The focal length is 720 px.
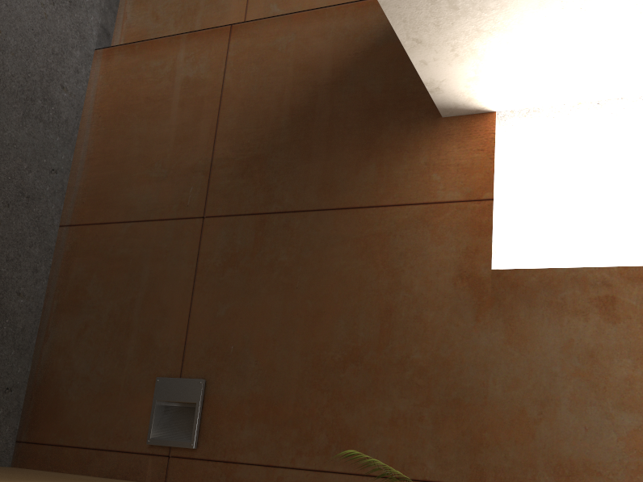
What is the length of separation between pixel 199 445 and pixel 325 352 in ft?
2.00

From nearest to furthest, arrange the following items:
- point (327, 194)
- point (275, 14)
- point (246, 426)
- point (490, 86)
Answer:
point (490, 86)
point (246, 426)
point (327, 194)
point (275, 14)

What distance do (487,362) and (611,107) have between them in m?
1.00

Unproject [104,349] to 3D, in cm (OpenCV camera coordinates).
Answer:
(-91, 46, 301)

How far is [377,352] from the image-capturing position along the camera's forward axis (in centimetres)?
252

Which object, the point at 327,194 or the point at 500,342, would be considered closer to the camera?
the point at 500,342

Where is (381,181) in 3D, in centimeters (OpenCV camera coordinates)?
(23, -23, 273)

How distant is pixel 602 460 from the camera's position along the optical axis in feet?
6.96

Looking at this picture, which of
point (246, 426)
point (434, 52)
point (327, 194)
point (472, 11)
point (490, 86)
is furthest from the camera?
point (327, 194)

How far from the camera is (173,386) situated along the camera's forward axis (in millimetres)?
2796

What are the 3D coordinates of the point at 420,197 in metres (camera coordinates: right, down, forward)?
(0.36, -0.16, 2.64)

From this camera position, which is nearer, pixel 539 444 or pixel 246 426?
pixel 539 444

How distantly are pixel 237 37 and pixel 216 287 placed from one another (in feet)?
3.82

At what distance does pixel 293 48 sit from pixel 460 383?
161 centimetres

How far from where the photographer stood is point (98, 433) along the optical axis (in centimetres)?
289

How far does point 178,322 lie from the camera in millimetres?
2904

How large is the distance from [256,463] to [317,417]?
0.29 meters

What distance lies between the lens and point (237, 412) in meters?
2.67

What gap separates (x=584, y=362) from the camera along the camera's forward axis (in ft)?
7.31

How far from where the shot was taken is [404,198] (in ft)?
8.74

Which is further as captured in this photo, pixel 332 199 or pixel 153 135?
pixel 153 135

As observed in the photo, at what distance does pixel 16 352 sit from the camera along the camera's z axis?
3083 millimetres

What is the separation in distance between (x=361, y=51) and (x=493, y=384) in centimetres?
145
